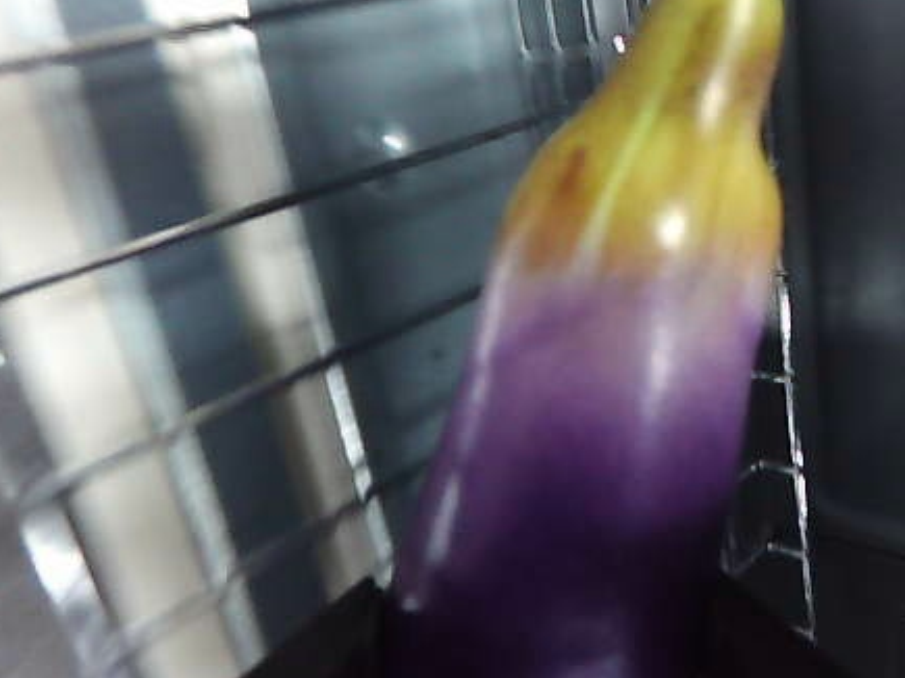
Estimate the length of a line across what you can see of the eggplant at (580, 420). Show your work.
Physical size ~ 3.2 cm
Edge pixels: (460, 401), (739, 447)
Size in the image = sqrt((739 - 460)**2 + (447 - 401)**2) = 283 px
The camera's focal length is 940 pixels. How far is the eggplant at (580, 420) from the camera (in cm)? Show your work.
Depth = focal length * physical size / size in the image = 940 * 3.2 / 283 = 10.6 cm
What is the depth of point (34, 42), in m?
0.17
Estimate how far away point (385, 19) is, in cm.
20.1
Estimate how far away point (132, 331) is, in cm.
18.6
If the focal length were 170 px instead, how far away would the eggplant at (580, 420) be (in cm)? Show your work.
Depth = focal length * physical size / size in the image = 170 * 3.2 / 283 = 1.9 cm
